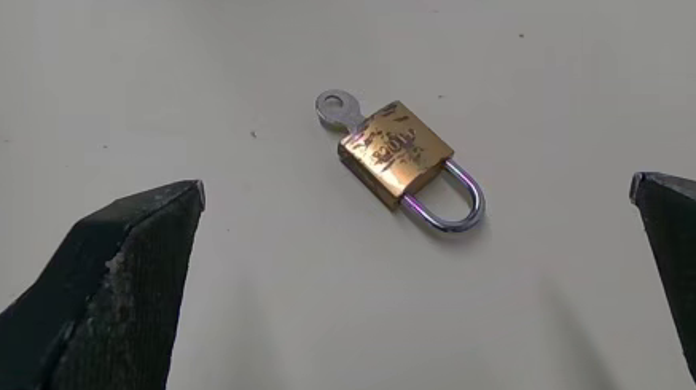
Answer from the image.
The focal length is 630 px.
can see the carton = No.
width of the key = 1.2 cm.
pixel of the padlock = (397,150)
